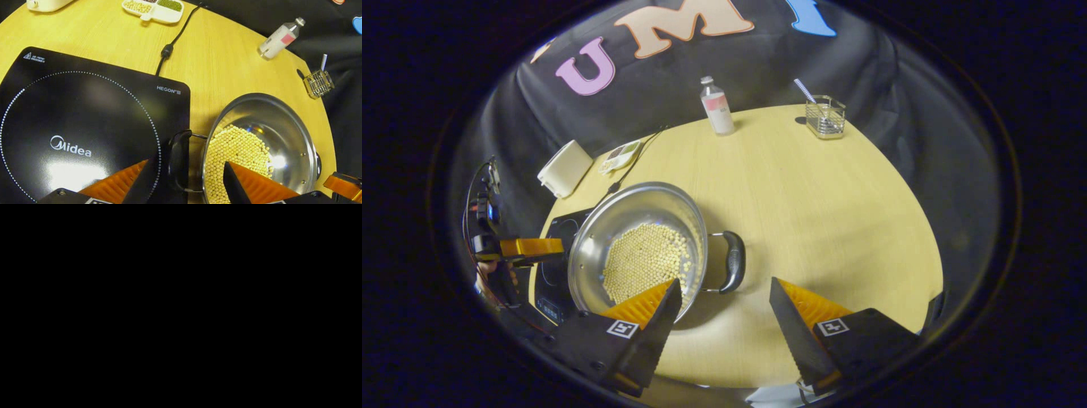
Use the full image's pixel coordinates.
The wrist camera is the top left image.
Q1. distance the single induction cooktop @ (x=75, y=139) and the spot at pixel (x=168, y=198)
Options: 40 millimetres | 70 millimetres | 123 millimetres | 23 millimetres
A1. 123 millimetres

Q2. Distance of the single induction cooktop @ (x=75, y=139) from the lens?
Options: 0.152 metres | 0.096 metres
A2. 0.152 metres

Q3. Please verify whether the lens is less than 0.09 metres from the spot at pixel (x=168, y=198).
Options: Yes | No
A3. No

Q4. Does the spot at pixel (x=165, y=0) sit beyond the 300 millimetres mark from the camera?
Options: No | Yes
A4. Yes

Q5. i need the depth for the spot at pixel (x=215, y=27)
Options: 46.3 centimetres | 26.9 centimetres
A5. 46.3 centimetres

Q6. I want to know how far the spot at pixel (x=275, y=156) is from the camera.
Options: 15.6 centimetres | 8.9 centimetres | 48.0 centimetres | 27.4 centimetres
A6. 27.4 centimetres

